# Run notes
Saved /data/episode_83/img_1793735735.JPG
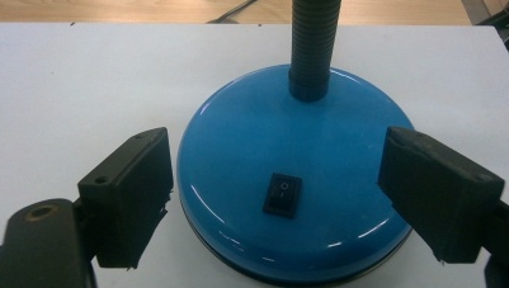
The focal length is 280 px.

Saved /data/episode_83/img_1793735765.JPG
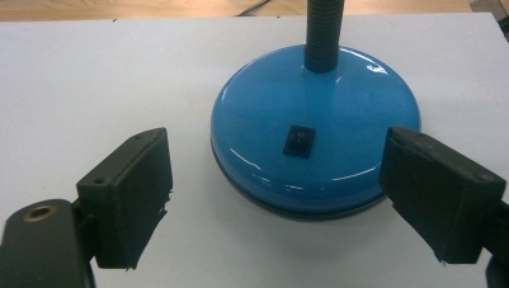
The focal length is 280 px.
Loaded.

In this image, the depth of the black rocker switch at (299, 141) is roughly 164 millimeters.
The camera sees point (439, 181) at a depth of 75 millimeters.
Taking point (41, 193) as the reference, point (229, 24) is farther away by 104 millimeters.
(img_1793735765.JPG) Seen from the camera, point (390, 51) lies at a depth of 240 millimeters.
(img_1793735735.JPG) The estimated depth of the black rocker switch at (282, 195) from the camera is 134 millimeters.
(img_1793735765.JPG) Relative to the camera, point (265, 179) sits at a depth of 158 millimeters.
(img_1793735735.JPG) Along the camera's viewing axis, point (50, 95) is 228 millimeters out.
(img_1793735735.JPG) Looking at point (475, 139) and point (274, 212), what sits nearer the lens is point (274, 212).
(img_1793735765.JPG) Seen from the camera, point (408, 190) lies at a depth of 86 millimeters.
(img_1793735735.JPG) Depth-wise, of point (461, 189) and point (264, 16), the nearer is point (461, 189).
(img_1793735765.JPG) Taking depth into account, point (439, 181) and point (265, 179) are 95 millimeters apart.
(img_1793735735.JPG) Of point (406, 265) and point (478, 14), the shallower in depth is point (406, 265).
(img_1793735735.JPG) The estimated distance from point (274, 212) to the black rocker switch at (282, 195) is 9 millimeters.
